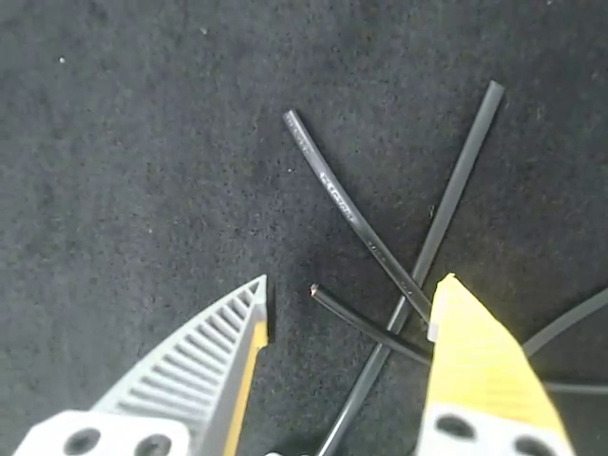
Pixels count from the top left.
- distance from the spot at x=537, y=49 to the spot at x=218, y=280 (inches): 4.6
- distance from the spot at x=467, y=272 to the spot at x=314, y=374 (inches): 2.3
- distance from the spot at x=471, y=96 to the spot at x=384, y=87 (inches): 1.0
